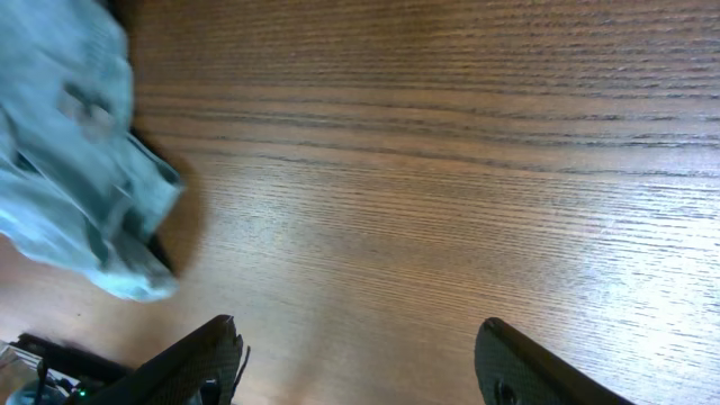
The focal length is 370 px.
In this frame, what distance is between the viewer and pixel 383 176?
6.49 inches

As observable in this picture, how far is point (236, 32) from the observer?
0.504 feet

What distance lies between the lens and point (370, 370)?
254 millimetres

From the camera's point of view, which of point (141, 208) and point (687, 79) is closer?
point (687, 79)

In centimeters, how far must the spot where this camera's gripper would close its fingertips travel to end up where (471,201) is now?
8.5

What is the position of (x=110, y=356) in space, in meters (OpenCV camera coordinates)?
(-0.311, 0.196, 0.457)

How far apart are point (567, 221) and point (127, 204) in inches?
9.88

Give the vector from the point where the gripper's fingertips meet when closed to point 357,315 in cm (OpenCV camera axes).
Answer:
(0.0, 3.6, 13.1)

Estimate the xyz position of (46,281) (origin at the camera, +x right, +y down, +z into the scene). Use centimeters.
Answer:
(-34.4, 8.9, 40.0)

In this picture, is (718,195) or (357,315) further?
(357,315)

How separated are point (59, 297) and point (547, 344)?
1.625ft

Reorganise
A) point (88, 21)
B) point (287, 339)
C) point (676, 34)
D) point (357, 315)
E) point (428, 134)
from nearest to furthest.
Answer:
1. point (676, 34)
2. point (428, 134)
3. point (88, 21)
4. point (357, 315)
5. point (287, 339)

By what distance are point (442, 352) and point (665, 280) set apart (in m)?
0.117

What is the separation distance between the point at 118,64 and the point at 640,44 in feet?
0.722

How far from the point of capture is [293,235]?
209mm

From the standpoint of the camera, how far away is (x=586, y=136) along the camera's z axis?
12.6 centimetres

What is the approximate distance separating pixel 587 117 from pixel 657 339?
0.109 meters

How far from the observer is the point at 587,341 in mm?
172

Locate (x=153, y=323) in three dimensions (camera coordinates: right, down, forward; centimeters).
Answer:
(-19.7, 11.8, 35.1)

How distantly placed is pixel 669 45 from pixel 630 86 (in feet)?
0.044

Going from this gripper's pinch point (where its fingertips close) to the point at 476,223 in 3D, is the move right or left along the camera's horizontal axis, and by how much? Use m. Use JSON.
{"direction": "right", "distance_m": 0.053}

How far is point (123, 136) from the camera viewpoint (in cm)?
20.7

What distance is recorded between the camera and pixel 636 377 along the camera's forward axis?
172 millimetres

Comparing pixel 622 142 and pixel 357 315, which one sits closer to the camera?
pixel 622 142

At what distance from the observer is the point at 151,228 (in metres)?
0.252

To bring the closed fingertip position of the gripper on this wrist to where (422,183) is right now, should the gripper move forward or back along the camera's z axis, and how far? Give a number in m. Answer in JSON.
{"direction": "forward", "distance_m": 0.065}

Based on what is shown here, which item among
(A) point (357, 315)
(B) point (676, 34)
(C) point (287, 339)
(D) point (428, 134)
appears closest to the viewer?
(B) point (676, 34)
